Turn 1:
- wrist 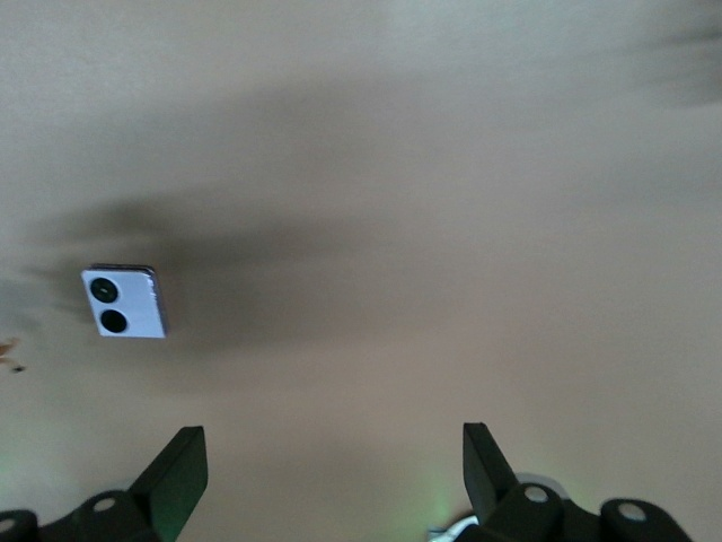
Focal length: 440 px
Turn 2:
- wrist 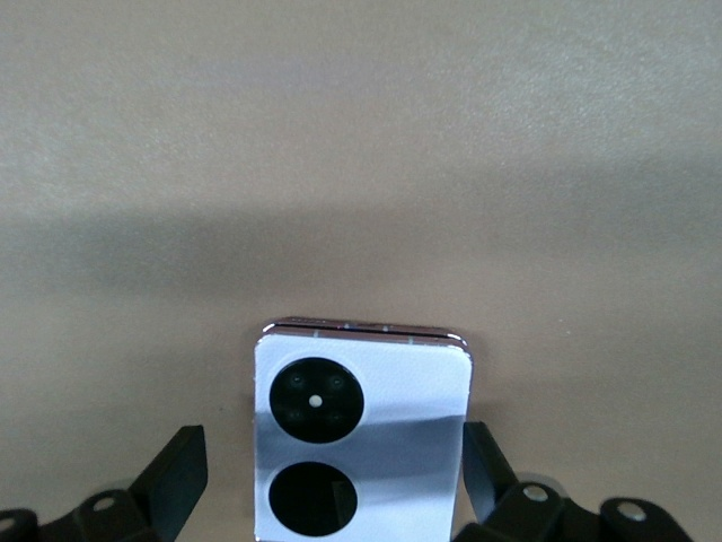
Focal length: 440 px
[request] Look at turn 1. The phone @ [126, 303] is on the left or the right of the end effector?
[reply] Looks like left.
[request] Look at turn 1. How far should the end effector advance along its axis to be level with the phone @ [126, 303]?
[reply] 31.4 cm from the fingertips.
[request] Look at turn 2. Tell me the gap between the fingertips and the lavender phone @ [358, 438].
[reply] Approximately 1.6 cm.
